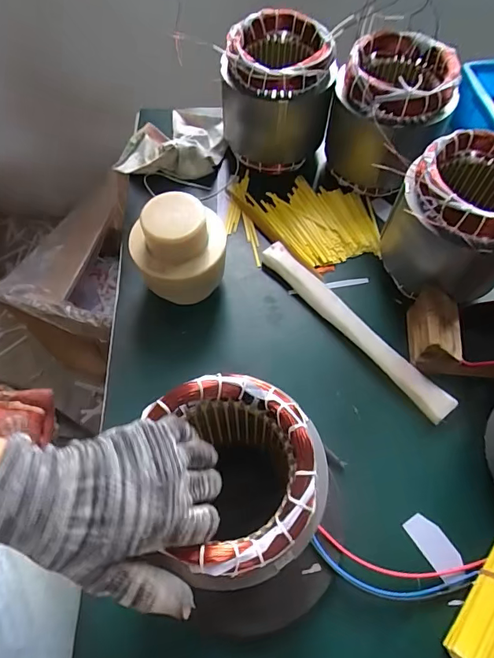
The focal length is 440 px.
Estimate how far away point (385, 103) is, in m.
0.553
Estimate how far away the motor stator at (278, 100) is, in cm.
65.4
